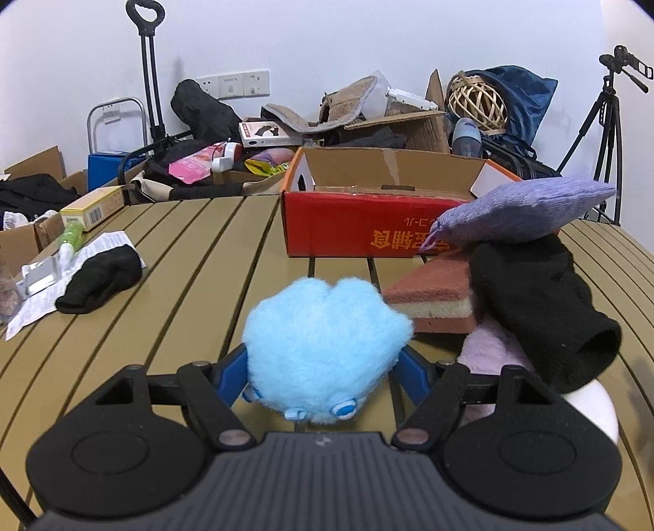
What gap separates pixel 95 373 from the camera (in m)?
0.178

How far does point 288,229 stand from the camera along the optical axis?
0.294m

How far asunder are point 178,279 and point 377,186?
34.7 cm

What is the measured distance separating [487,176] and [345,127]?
0.279 metres

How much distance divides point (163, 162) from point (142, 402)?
676 millimetres

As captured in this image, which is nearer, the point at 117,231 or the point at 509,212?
the point at 509,212

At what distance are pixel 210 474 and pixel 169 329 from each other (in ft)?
0.688

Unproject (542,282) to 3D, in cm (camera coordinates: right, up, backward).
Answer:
(11.9, -0.5, -13.7)

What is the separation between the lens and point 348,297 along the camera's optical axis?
14.2cm

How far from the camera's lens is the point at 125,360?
19.5cm

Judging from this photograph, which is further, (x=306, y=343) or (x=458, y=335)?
(x=458, y=335)

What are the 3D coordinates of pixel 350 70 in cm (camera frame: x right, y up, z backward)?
(8.2, 64.8, -81.7)

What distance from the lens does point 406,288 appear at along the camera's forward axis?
203 millimetres

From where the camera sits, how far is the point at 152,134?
676 mm

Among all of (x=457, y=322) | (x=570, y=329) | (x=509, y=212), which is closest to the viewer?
(x=570, y=329)

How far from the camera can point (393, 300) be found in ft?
0.699

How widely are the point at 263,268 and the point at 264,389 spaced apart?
0.187 meters

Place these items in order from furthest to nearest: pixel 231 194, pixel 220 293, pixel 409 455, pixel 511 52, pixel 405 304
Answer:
pixel 511 52 → pixel 231 194 → pixel 220 293 → pixel 405 304 → pixel 409 455

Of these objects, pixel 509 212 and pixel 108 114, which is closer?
pixel 509 212

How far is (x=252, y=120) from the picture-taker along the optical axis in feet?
2.301

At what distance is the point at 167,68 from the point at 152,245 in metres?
0.863

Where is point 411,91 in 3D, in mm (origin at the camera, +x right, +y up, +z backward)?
(284, 599, -846)

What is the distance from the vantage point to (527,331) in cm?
12.2
